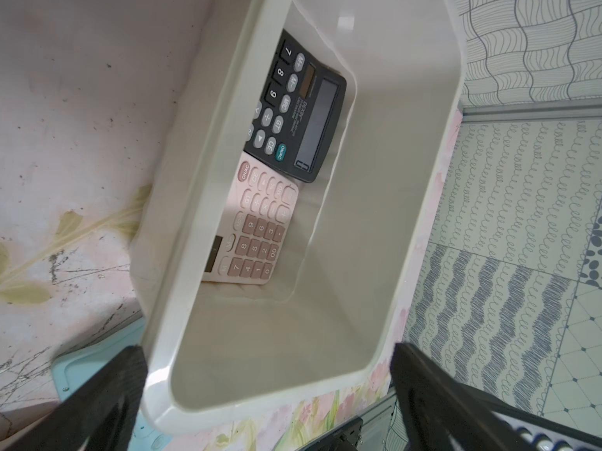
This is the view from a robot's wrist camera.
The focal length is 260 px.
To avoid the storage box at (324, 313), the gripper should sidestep left.
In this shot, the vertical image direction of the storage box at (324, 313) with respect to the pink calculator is down.
